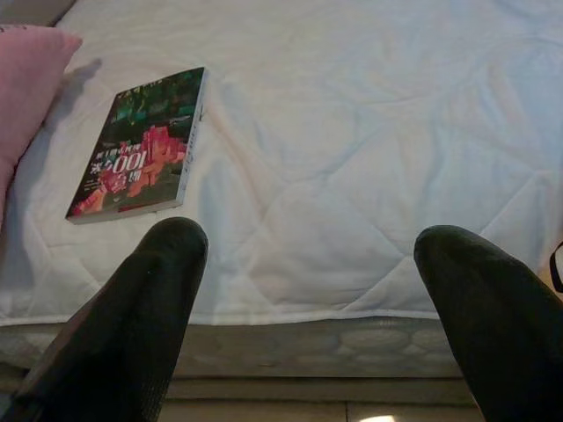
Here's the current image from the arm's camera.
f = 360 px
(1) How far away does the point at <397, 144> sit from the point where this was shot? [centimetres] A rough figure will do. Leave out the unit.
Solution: 31
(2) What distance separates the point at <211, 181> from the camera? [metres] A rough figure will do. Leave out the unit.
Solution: 0.36
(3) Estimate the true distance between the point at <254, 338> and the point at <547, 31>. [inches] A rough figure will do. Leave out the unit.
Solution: 16
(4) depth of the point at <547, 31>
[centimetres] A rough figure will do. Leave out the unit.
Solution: 31
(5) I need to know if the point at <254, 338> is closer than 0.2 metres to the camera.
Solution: No.
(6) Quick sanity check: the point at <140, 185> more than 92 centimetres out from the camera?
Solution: No.
